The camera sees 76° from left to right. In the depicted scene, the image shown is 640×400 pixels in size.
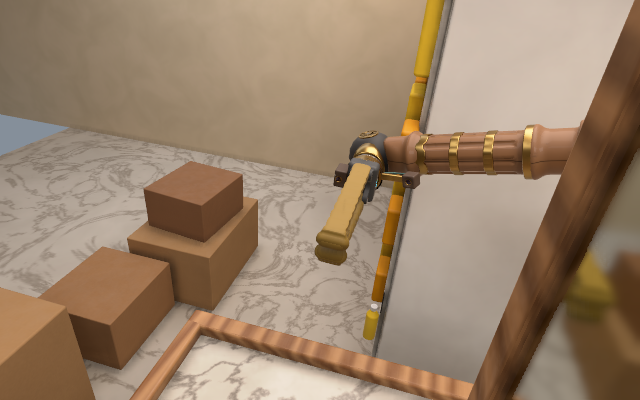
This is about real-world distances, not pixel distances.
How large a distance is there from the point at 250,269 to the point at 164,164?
5.263ft

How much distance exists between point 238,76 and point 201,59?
339 millimetres

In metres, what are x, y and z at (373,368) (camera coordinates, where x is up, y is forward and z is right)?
(-0.380, 0.917, 0.121)

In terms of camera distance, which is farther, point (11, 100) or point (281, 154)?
point (11, 100)

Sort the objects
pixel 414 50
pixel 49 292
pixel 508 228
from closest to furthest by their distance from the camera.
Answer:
pixel 508 228 → pixel 49 292 → pixel 414 50

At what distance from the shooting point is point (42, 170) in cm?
324.1

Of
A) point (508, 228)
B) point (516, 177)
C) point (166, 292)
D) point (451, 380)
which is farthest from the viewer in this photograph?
point (166, 292)

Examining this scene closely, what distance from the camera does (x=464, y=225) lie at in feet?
4.136

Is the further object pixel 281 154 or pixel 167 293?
pixel 281 154

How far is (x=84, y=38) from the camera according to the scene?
3.528 meters

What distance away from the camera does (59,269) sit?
2.278 metres

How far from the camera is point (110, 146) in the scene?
3.729m

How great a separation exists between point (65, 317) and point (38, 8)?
3.368 m

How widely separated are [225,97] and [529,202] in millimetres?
2811

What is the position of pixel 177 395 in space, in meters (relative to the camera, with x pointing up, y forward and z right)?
(-0.412, 0.856, -0.300)

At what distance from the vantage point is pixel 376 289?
161.7cm

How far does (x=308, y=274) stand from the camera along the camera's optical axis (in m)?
2.406

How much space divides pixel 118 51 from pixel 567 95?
3.571 m

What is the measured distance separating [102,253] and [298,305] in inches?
40.04

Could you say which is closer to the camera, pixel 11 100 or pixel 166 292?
pixel 166 292

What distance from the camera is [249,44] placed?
10.426 feet

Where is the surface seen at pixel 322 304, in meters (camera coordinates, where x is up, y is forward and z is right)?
(-0.566, 2.202, 0.014)

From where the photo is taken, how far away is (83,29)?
3.490 metres
